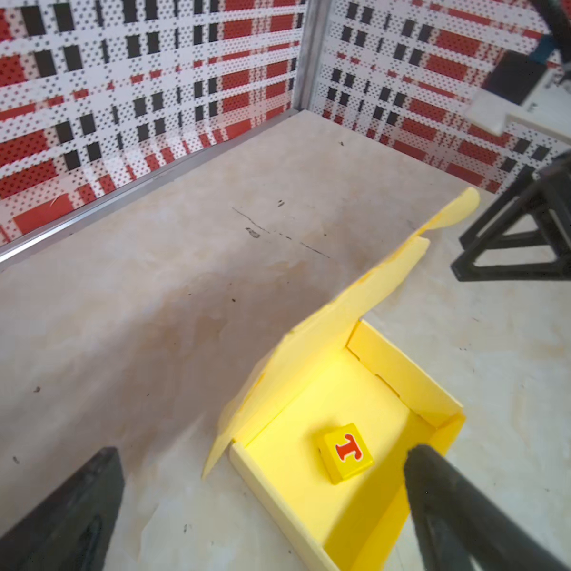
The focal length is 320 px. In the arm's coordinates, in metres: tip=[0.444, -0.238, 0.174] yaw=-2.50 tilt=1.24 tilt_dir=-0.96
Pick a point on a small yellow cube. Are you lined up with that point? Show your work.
Small yellow cube: at (346, 453)
Where the gripper would land, going straight down: (244, 551)
Offset right in the image ≈ 0.073 m
Offset up in the image ≈ 0.051 m
Image right, in the arm's axes = (cos(yaw), sin(yaw)) = (cos(-2.50), sin(-2.50)) = (-0.801, -0.598)
Image up, in the arm's axes = (-sin(yaw), cos(yaw)) = (0.598, -0.801)
Move = offset right × image right + offset up × image up = 0.073 × (-0.801, -0.598) + 0.051 × (0.598, -0.801) = (-0.028, -0.085) m
New position = tip + move = (0.444, -0.238) + (-0.028, -0.085) = (0.416, -0.323) m
Length of the move = √((-0.028)² + (-0.085)²) = 0.089 m
Lined up (within 0.02 m)? 0.089 ≥ 0.02, so no
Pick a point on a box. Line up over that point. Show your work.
Box: at (336, 377)
Where the gripper would land, going straight down: (244, 551)
Offset right in the image ≈ 0.082 m
Offset up in the image ≈ 0.118 m
Image right, in the arm's axes = (cos(yaw), sin(yaw)) = (cos(-2.50), sin(-2.50)) = (-0.801, -0.598)
Image up, in the arm's axes = (-sin(yaw), cos(yaw)) = (0.598, -0.801)
Move = offset right × image right + offset up × image up = 0.082 × (-0.801, -0.598) + 0.118 × (0.598, -0.801) = (0.005, -0.144) m
New position = tip + move = (0.444, -0.238) + (0.005, -0.144) = (0.449, -0.382) m
Length of the move = √(0.005² + (-0.144)²) = 0.144 m
Lined up before moving (within 0.02 m)? 0.144 ≥ 0.02, so no
